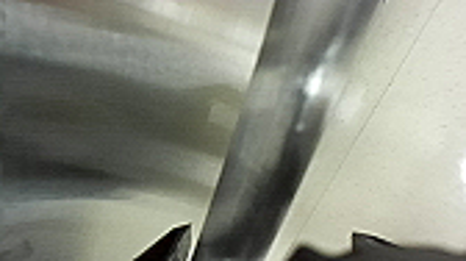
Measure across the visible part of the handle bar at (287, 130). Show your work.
Physical size ~ 3.7 cm
Opposite edges: (243, 111), (315, 142)
Apparent size = sqrt((315 - 243)**2 + (142 - 111)**2) = 78 px
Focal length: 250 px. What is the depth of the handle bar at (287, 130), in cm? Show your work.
Depth = focal length * physical size / apparent size = 250 * 3.7 / 78 = 11.9 cm
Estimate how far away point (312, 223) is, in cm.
80.1
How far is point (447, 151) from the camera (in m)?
0.70
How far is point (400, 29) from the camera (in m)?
0.66
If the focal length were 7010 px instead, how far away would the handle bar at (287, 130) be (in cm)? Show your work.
Depth = focal length * physical size / apparent size = 7010 * 3.7 / 78 = 332.5 cm
